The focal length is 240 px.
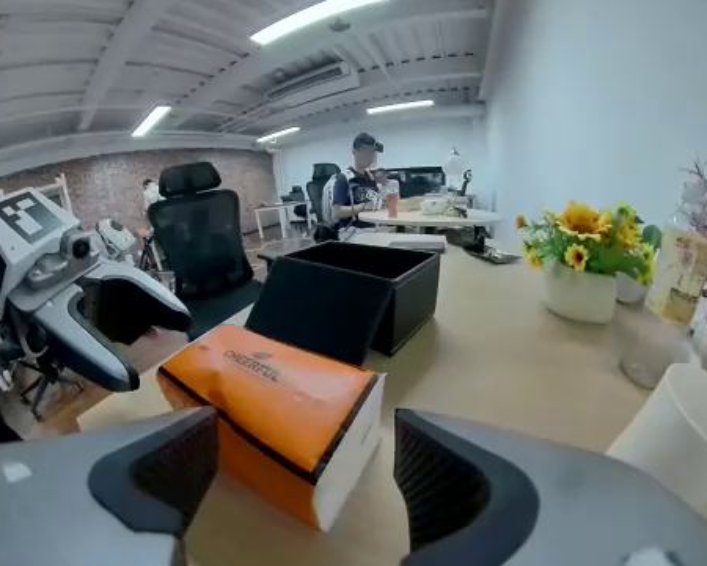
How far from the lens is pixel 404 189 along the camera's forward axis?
534.1cm

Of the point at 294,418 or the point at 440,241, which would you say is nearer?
the point at 294,418

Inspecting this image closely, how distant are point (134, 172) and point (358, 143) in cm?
436.7

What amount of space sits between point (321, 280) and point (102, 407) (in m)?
0.32

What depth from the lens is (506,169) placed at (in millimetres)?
2818

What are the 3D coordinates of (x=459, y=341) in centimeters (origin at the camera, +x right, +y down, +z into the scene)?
(13.8, 7.4, 29.5)

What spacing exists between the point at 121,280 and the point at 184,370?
0.12 m

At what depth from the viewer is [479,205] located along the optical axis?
456.4cm

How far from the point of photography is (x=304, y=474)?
80 mm

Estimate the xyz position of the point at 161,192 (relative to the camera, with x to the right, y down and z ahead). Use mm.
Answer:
(-1013, -512, 971)

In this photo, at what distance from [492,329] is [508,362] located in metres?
0.07

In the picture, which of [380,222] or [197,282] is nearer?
[197,282]

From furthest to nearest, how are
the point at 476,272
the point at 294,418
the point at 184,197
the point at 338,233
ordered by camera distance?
the point at 338,233 > the point at 184,197 > the point at 476,272 > the point at 294,418

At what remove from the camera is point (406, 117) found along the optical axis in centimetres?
450.7

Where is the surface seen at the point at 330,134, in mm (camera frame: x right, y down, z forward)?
(-416, -3411, 4942)

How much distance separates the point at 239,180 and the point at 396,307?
6.11 meters

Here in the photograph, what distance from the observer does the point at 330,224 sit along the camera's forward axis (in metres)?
2.18

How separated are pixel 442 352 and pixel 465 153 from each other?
5579 mm

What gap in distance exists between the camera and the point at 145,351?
1.38 metres

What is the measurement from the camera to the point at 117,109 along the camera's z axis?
196.5 centimetres

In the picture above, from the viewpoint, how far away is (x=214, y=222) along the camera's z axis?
1171 millimetres

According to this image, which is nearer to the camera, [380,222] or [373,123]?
[380,222]

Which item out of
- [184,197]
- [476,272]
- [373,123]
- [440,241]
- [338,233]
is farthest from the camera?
[373,123]
